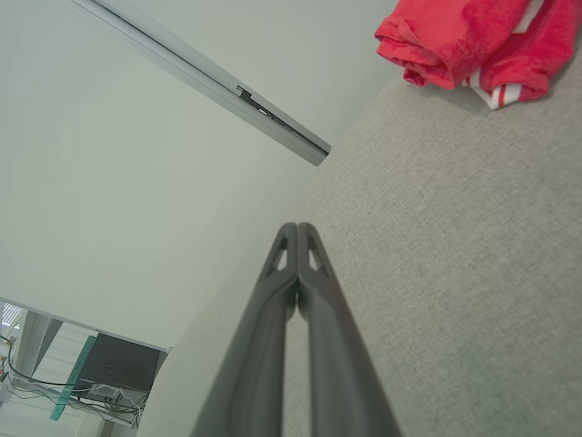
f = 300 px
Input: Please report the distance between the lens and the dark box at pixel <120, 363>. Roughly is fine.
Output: About 1.96 m.
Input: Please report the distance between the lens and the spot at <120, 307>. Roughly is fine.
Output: About 1.03 m.
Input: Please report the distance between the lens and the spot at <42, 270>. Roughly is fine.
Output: About 0.92 m.
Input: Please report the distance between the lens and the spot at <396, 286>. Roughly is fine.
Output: About 0.20 m.
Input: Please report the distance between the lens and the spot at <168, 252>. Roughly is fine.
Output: About 0.90 m.
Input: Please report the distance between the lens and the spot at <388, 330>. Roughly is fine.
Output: About 0.19 m.
